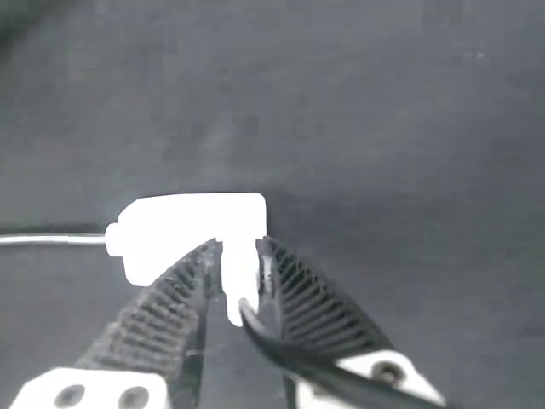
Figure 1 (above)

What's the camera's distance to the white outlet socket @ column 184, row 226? 155 millimeters
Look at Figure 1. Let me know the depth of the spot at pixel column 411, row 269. 167 millimeters
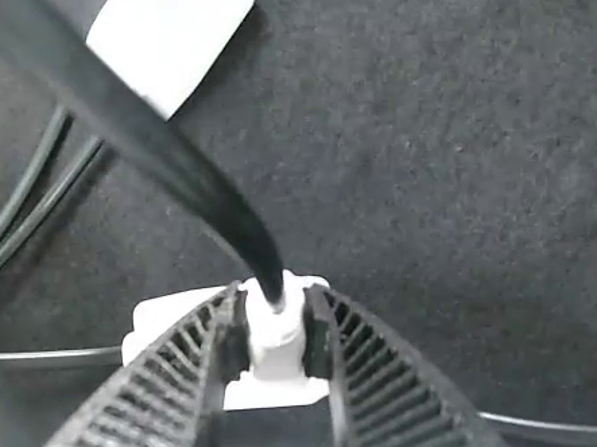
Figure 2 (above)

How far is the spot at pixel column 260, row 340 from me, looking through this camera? 119 millimeters
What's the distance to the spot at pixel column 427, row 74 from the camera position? 150 millimeters
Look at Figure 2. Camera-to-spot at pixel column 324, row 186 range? 155 millimeters
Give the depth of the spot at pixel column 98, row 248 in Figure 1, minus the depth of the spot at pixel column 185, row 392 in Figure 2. 71 millimeters
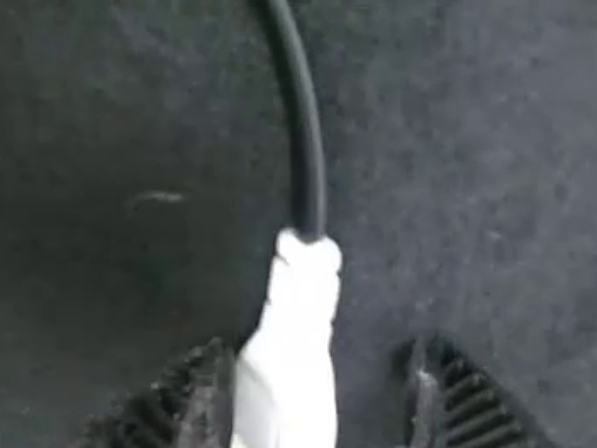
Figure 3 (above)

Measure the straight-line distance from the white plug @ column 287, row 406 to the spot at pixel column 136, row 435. 25 millimeters
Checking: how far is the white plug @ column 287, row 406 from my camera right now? 116 millimeters
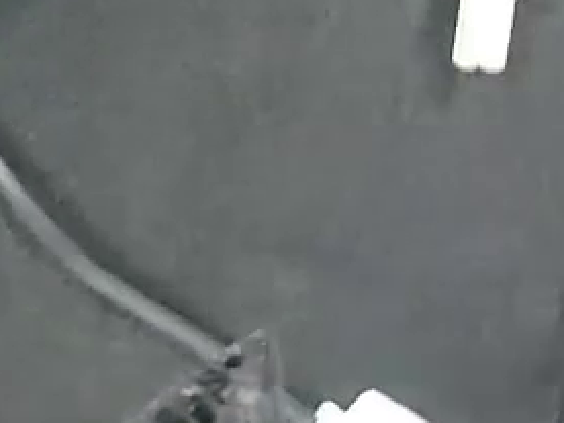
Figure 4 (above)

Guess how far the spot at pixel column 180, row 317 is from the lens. 225 millimeters
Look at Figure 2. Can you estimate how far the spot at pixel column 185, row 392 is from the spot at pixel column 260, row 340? 25 millimeters
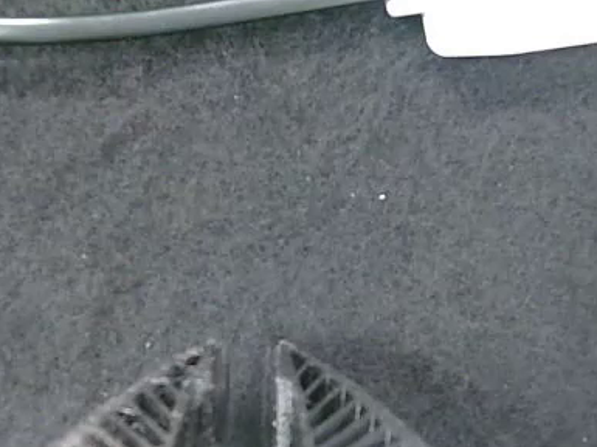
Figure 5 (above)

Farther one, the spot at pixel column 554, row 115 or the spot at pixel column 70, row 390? the spot at pixel column 554, row 115
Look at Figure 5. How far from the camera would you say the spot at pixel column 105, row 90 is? 146 millimeters
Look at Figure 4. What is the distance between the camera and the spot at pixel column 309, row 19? 203 millimeters
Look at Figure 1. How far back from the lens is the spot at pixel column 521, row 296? 170 millimeters
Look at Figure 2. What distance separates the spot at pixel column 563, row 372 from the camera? 128 millimeters
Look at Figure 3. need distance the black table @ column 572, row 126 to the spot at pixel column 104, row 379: 81 millimeters
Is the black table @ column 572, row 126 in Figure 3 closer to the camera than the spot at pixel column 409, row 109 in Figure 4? yes
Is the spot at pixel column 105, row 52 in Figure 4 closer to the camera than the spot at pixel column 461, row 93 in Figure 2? no
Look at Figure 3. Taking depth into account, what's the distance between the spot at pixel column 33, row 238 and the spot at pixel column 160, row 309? 21 millimeters
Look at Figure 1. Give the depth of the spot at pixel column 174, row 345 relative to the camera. 87 millimeters
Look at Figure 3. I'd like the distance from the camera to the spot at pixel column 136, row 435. 101 millimeters
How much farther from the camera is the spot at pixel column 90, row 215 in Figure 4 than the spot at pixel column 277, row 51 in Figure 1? 76 millimeters
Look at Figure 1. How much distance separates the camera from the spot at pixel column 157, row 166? 156 millimeters
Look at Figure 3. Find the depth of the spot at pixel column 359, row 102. 98 millimeters
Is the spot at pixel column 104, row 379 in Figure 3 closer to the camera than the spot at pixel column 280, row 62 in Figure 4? yes
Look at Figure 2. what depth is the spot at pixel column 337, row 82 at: 158 millimeters
